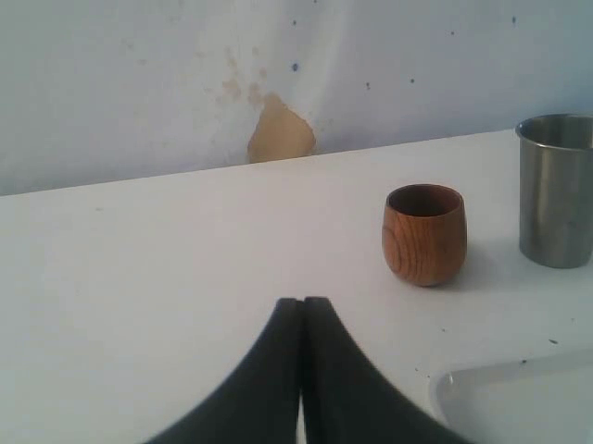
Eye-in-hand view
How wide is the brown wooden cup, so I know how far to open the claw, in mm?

My estimate is 71 millimetres.

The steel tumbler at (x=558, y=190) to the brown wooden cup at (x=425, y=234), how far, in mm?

approx 112 millimetres

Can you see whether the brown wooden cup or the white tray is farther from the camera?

Farther: the brown wooden cup

